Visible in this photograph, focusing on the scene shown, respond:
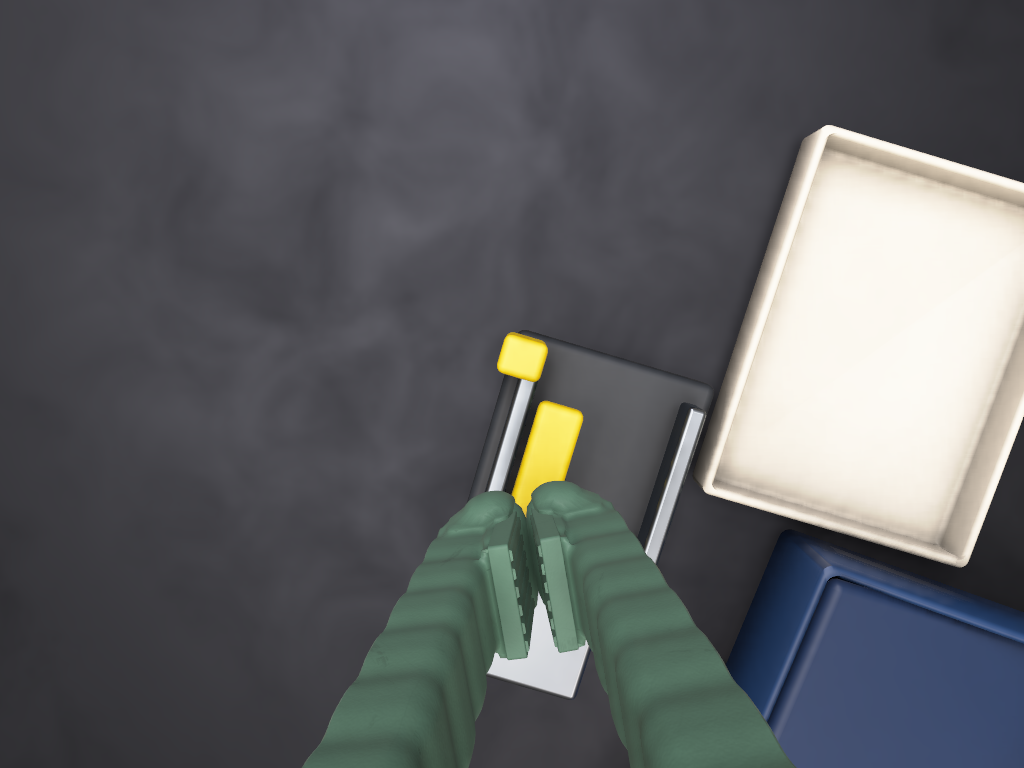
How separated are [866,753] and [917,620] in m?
0.06

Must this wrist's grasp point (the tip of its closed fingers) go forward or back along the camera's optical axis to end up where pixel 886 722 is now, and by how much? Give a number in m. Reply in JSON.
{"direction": "forward", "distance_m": 0.062}

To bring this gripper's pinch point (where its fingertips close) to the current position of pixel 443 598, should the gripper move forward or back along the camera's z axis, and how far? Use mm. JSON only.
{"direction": "back", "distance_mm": 62}

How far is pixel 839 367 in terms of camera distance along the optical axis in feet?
1.04

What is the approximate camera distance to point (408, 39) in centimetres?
31.1

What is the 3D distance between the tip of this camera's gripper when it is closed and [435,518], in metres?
0.11

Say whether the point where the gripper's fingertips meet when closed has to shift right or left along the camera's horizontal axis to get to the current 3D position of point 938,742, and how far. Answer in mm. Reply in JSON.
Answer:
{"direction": "right", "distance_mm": 169}

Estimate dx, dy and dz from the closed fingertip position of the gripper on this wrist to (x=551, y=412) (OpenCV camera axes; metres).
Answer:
(0.009, -0.043, 0.045)

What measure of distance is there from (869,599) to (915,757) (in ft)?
0.25

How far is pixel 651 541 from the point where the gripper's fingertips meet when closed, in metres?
0.09

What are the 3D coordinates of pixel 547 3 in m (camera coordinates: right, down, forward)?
(0.015, -0.163, 0.308)

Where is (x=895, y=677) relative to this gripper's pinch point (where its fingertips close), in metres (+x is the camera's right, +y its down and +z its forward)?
(0.147, 0.063, 0.059)

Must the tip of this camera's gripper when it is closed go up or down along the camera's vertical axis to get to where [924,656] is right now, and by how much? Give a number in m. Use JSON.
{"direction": "down", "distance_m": 0.055}

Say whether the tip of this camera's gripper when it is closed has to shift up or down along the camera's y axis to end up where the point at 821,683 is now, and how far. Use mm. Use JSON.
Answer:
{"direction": "down", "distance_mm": 64}

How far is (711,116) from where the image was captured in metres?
0.31

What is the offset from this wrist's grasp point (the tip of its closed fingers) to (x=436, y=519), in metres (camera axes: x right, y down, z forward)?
(-0.042, 0.009, 0.106)

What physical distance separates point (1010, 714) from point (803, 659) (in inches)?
3.86

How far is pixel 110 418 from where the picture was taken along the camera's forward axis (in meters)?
0.33

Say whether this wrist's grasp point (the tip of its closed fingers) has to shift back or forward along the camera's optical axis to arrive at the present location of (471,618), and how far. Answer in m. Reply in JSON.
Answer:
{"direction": "back", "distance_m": 0.062}

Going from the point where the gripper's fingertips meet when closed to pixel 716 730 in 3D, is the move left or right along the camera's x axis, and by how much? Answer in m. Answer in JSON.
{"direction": "right", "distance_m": 0.023}
